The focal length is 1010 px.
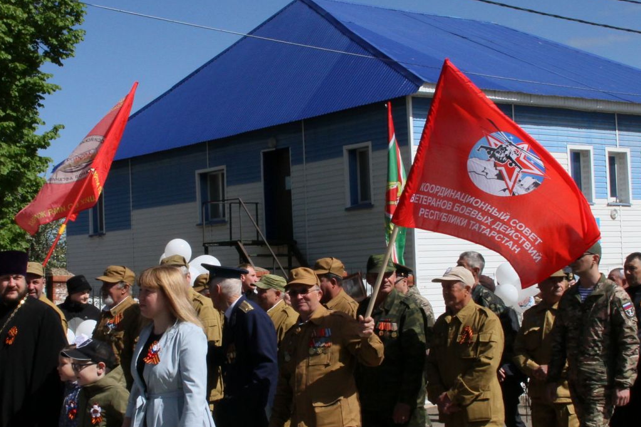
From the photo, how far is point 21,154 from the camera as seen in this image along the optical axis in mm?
14100

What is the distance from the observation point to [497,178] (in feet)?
22.1

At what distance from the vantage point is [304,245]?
76.4 ft

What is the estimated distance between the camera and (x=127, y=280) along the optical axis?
27.2ft

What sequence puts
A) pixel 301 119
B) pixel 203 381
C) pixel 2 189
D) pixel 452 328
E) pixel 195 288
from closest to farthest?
pixel 203 381 → pixel 452 328 → pixel 195 288 → pixel 2 189 → pixel 301 119

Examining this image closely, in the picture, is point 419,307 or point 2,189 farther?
point 2,189

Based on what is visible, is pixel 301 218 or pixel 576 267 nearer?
pixel 576 267

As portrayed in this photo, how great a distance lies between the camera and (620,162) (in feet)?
81.6

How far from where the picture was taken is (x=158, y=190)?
1095 inches

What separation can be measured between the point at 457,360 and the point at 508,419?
3459mm

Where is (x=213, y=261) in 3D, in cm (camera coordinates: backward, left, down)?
(-1289, 137, 62)

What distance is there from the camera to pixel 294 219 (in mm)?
23516

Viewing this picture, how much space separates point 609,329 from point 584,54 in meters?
23.1

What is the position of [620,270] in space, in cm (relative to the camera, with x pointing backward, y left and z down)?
(-1071, -316, 61)

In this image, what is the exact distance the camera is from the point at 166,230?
27406 millimetres

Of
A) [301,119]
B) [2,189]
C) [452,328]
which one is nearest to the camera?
[452,328]

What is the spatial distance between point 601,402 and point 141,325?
3.30 metres

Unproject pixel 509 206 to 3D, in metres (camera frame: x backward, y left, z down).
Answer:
(-6.71, -1.25, -0.04)

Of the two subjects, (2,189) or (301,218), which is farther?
(301,218)

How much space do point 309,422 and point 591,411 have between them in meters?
2.31

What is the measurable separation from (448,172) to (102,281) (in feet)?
10.7

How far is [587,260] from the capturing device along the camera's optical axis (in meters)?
7.55

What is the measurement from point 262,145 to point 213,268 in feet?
56.9
